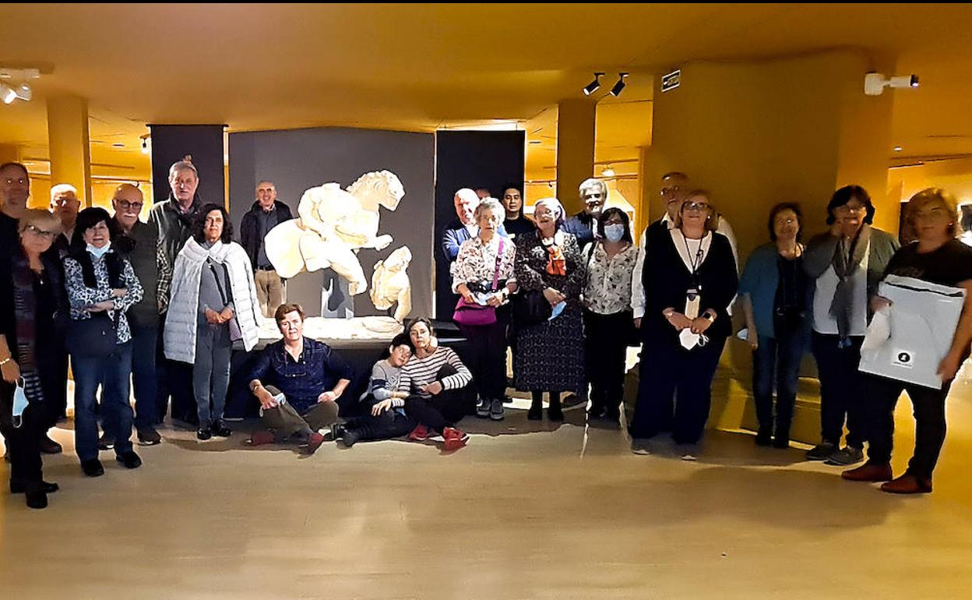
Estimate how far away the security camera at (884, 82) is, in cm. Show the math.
Edges: (863, 84), (919, 84)
Physical span ≈ 30.7 cm
Span in the image = 919 - 863 = 56 px
Focal length ≈ 740 px
Distance from the camera = focal length · physical span / span in the image = 740 · 30.7 / 56 = 405.7 cm
